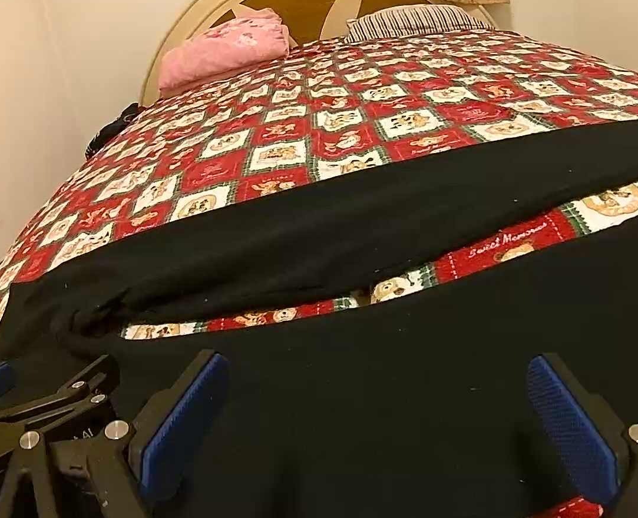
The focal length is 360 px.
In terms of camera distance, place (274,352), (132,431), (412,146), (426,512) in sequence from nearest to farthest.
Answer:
(132,431) → (426,512) → (274,352) → (412,146)

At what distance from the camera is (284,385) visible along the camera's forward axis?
0.189 meters

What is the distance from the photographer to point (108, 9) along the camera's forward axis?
1.412 m

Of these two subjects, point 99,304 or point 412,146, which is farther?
point 412,146

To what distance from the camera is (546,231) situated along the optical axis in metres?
0.196

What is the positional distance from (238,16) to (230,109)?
43.53 inches

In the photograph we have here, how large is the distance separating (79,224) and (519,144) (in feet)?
2.118

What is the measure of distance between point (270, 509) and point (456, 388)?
0.104m

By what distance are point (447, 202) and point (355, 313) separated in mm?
109

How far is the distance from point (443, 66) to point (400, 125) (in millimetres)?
384

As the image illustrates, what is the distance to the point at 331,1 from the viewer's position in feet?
4.751

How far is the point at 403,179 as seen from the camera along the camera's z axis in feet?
0.984

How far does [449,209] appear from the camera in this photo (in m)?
0.243

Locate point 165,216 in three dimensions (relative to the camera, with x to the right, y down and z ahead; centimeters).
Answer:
(-19.6, -5.1, 42.7)

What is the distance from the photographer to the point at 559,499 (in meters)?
0.097

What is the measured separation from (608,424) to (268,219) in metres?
0.302

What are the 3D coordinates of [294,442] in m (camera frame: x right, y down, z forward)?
(-0.015, 0.088, 0.159)

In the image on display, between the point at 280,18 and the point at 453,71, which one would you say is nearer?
the point at 453,71

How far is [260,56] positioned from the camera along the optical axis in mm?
1276

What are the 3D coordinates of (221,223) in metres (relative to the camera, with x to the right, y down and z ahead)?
(-0.099, -0.035, 0.355)

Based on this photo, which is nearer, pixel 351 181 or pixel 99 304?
pixel 99 304

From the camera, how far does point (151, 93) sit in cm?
171.2

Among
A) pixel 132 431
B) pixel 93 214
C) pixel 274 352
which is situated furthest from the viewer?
pixel 93 214
